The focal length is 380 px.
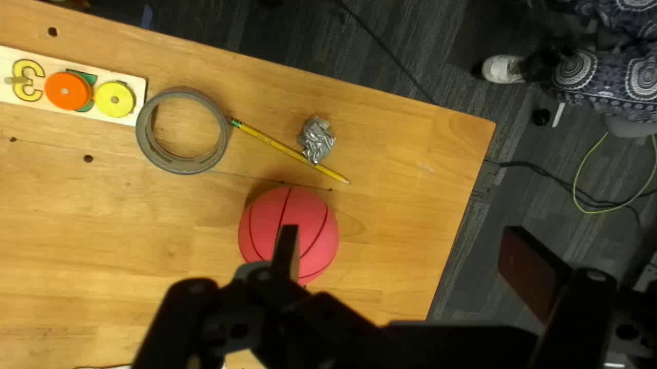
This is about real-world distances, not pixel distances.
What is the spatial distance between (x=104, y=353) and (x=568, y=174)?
1.864 metres

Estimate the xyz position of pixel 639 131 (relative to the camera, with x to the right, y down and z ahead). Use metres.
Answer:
(0.802, -0.141, 0.977)

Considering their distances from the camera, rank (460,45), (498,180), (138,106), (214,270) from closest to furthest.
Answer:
(138,106) → (214,270) → (460,45) → (498,180)

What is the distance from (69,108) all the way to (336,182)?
0.312 m

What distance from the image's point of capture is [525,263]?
0.142m

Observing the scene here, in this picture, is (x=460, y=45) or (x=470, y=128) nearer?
(x=470, y=128)

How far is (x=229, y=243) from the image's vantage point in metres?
0.504

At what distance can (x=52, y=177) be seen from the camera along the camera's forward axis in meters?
0.420

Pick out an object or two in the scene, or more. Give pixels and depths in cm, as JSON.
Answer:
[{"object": "ball", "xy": [313, 220], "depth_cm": 41.4}, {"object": "pencil", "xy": [287, 149], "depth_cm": 47.6}]

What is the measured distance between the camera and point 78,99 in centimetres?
37.3

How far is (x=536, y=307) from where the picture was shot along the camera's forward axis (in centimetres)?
13.4

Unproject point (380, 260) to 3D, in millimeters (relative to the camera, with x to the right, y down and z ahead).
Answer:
(78, 114, 579)

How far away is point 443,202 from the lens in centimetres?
57.5

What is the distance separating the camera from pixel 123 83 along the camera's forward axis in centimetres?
39.5

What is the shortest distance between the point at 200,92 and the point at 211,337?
380 mm

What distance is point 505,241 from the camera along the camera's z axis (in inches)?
6.25

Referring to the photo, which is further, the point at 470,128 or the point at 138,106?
the point at 470,128

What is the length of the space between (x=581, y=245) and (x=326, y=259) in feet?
6.320
